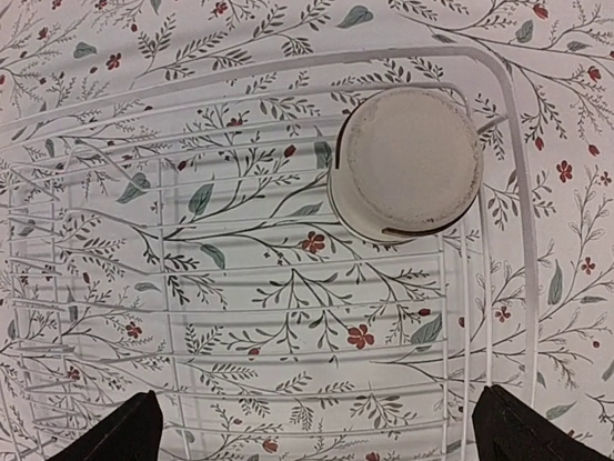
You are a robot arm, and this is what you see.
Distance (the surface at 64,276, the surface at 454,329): 32.5 cm
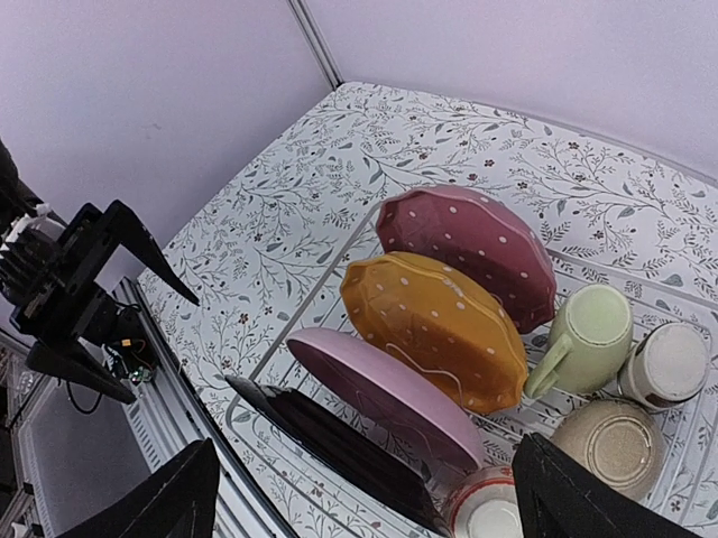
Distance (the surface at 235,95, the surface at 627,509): 91.9 cm
